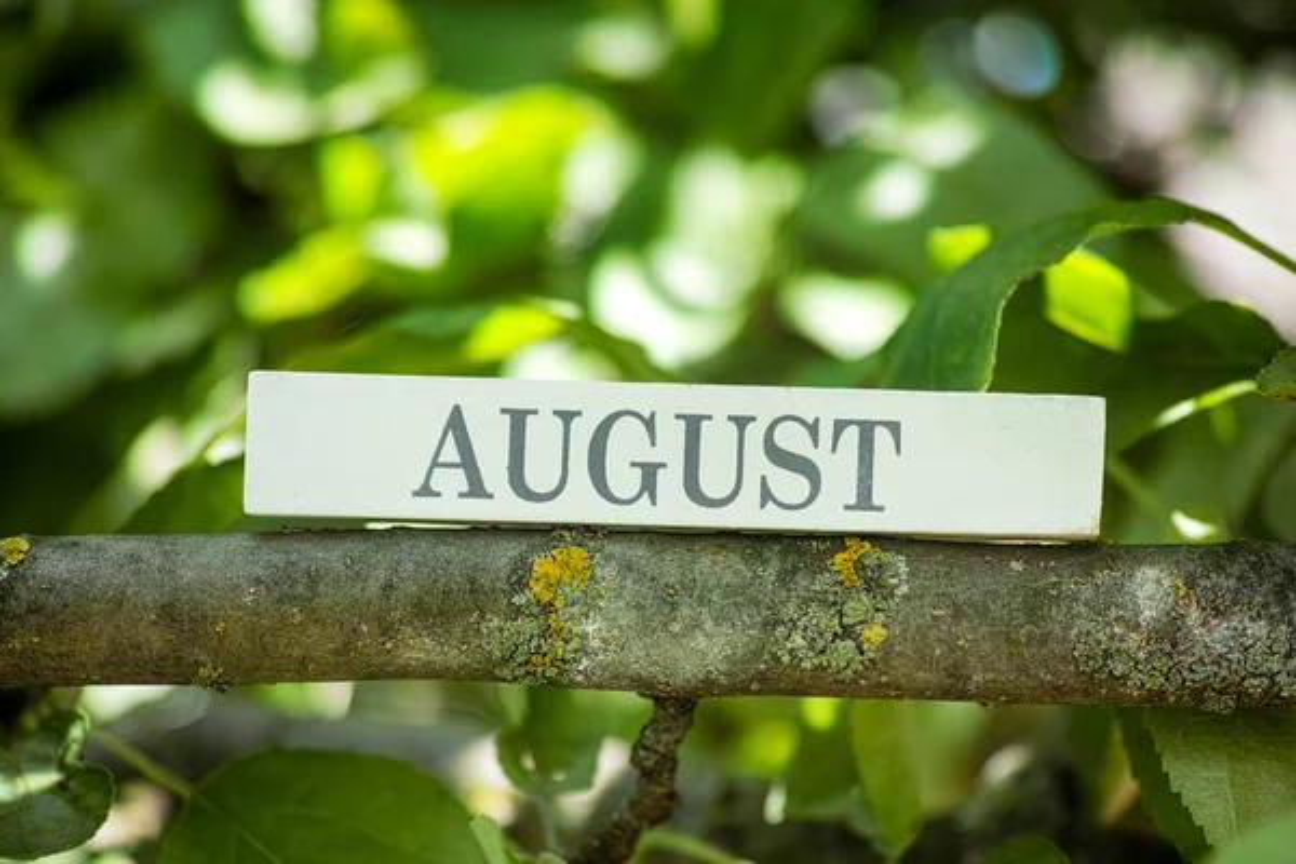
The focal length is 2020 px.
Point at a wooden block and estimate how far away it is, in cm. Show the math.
Location: (672, 456)
Edges: (251, 443), (1100, 469)
Size in pixels = sqrt((1100 - 251)**2 + (469 - 443)**2) = 849 px
Actual size ~ 13.0 cm
Depth = focal length * actual size / size in pixels = 2020 * 13.0 / 849 = 30.9 cm
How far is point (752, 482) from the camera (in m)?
0.309
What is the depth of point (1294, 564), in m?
0.306
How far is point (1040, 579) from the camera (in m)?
0.308
